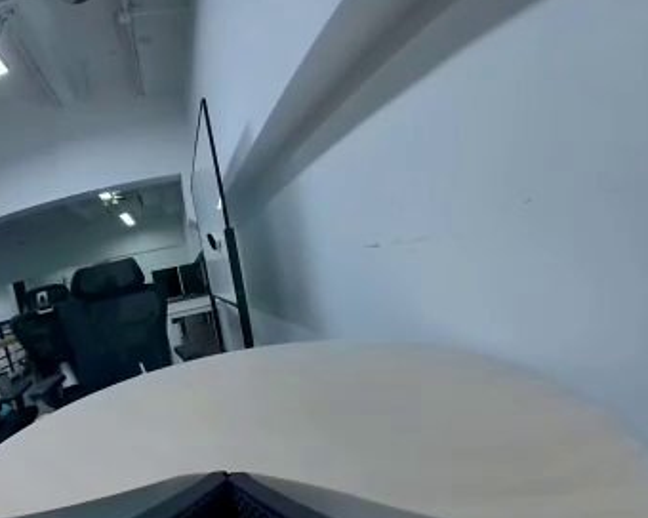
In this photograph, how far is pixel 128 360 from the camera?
3.299 feet

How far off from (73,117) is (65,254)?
3.269 metres

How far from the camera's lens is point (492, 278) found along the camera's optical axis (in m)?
0.550

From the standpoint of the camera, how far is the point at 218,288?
5.565ft

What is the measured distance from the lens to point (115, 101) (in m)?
2.529

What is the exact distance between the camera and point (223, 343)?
7.342 feet

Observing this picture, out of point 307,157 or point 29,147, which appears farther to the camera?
point 29,147

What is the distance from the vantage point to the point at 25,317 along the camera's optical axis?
99.4 centimetres

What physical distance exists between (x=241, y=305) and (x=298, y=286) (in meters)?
0.387

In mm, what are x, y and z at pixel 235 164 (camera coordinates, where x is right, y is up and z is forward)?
(-441, 511, 1475)

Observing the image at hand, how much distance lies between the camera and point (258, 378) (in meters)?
0.565

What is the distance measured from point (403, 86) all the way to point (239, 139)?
900 millimetres

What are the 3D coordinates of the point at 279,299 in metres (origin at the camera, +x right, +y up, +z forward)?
(-0.258, -0.238, 1.677)

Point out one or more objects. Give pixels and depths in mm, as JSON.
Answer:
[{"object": "tabletop", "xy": [431, 427], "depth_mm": 343}]

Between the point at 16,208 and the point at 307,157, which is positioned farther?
the point at 16,208

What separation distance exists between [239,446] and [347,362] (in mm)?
333

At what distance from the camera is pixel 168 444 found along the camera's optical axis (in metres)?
0.322

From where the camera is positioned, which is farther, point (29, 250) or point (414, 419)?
point (29, 250)
